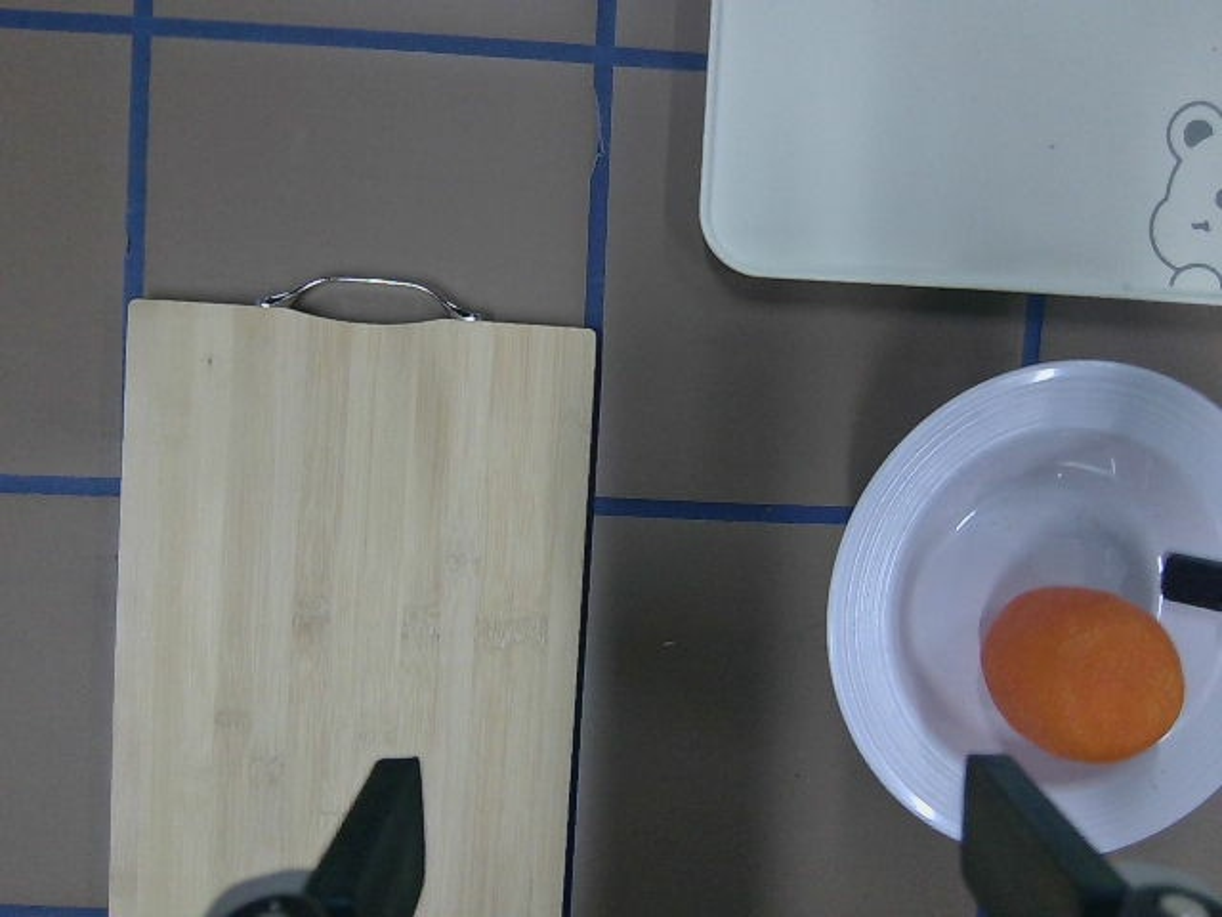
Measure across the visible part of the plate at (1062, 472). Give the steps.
True span: about 19.8 cm
Edges: (829, 606), (1184, 606)
Apparent span = 1184 - 829 = 355 px
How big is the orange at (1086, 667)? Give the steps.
True span: about 8.3 cm
Edges: (1034, 743), (1131, 603)
Apparent span = sqrt((1131 - 1034)^2 + (743 - 603)^2) = 170 px
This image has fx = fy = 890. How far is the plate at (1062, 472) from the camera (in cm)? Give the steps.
Depth = focal length * true span / apparent span = 890 * 19.8 / 355 = 49.6 cm
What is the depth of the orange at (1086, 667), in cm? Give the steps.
Depth = focal length * true span / apparent span = 890 * 8.3 / 170 = 43.5 cm
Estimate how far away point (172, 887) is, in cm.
47.6
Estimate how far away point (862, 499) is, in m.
0.449
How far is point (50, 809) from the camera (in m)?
0.479
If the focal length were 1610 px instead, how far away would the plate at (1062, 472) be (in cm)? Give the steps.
Depth = focal length * true span / apparent span = 1610 * 19.8 / 355 = 89.8 cm
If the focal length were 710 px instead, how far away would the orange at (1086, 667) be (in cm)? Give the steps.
Depth = focal length * true span / apparent span = 710 * 8.3 / 170 = 34.7 cm
